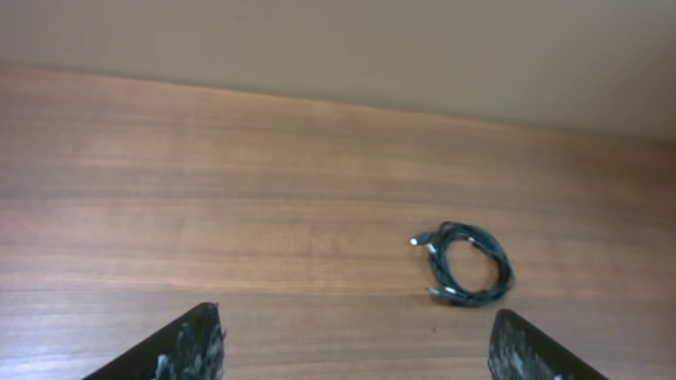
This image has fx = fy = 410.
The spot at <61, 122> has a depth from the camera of 61 cm.
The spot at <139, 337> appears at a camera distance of 44 cm.
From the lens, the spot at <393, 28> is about 67 cm away.
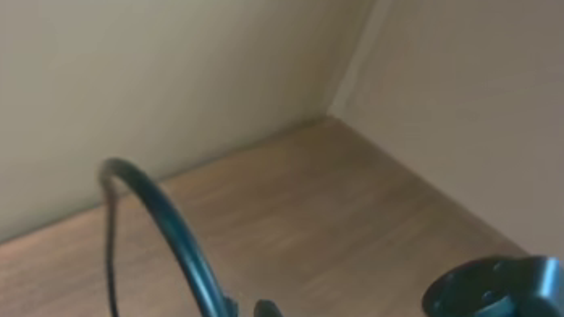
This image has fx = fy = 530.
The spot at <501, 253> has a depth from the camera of 86 cm.
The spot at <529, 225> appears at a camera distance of 88 cm.
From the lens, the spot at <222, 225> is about 72 cm away.
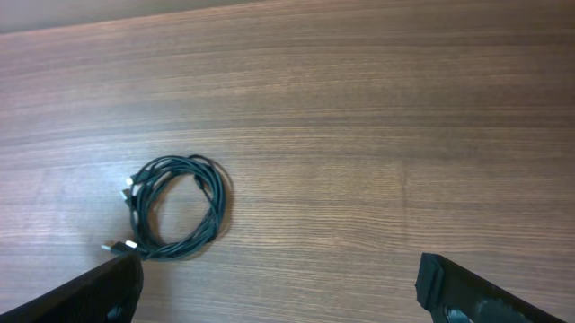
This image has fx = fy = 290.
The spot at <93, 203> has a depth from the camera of 38 cm.
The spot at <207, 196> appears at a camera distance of 34 cm.
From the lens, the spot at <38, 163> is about 42 cm away.
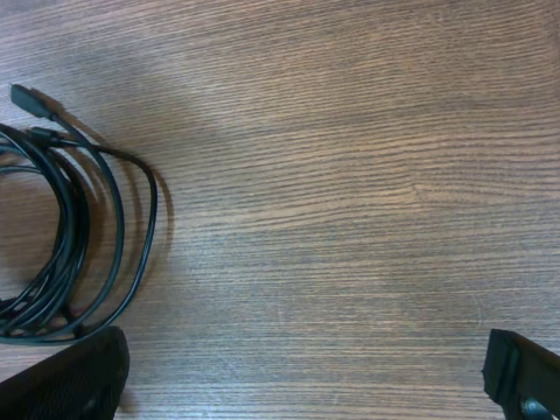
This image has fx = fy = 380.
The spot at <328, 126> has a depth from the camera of 20 cm.
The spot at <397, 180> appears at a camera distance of 19 cm.
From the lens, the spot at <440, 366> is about 18 cm away.
